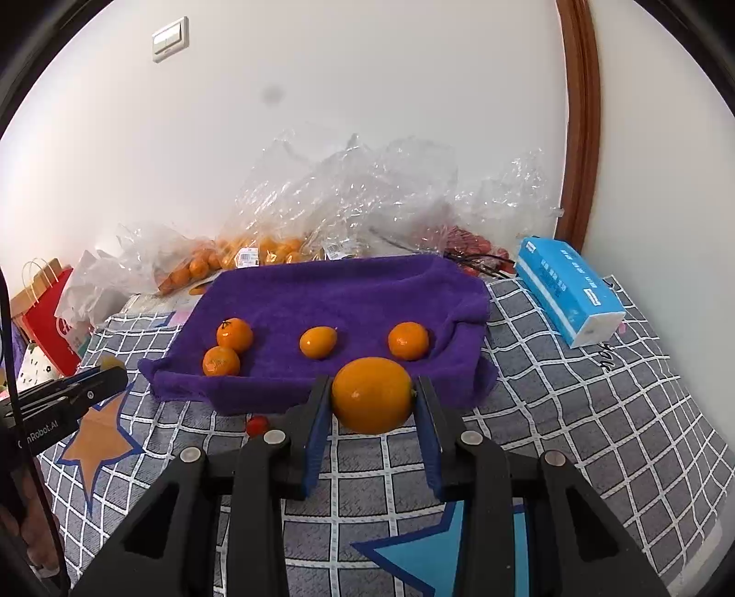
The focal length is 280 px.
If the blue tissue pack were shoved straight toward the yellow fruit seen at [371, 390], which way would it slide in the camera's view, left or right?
left

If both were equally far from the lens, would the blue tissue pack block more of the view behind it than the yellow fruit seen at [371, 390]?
yes

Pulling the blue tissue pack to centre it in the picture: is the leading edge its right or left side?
left

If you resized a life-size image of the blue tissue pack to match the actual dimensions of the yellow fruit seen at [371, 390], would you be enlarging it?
no

